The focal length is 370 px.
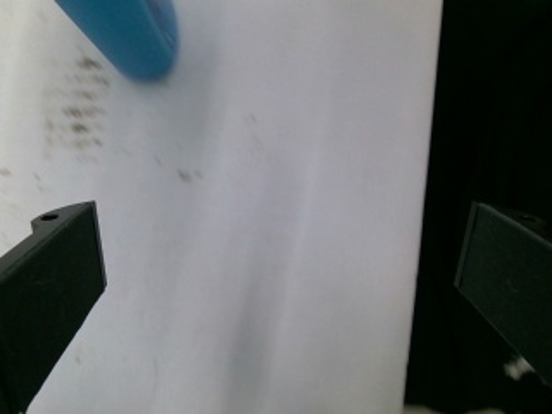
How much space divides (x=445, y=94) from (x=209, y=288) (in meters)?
0.21

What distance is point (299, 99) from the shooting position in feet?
0.84

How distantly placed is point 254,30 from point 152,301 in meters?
0.20

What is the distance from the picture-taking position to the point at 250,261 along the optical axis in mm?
252

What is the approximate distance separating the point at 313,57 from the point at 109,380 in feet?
0.85

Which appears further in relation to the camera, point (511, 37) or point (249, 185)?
point (511, 37)

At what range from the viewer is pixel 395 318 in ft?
0.84

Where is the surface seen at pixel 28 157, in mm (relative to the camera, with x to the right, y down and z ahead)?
(-171, -34, 243)

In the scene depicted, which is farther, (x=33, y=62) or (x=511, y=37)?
(x=511, y=37)

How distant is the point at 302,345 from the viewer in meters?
0.25

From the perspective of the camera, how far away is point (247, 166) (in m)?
0.25

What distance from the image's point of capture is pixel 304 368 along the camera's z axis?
25.2 cm

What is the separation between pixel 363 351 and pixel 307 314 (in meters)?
0.04

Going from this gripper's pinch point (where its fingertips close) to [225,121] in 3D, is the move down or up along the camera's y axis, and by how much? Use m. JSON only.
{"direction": "up", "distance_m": 0.065}

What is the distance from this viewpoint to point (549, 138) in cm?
28.4

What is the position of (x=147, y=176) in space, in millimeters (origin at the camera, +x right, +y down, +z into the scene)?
(-88, -21, 248)

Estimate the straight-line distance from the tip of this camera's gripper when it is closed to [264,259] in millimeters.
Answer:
143

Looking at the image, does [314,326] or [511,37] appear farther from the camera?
[511,37]

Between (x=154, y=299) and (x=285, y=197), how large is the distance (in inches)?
4.42

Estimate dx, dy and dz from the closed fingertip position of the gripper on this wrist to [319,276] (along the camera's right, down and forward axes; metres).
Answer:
(0.028, 0.041, 0.142)

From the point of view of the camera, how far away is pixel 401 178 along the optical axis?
261mm

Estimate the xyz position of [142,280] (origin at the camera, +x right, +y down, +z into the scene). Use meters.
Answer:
(-0.091, 0.050, 0.246)

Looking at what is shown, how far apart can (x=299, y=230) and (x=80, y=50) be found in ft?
0.64

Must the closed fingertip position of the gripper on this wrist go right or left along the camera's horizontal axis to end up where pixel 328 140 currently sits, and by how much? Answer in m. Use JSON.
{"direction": "right", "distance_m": 0.034}

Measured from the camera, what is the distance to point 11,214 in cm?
24.1
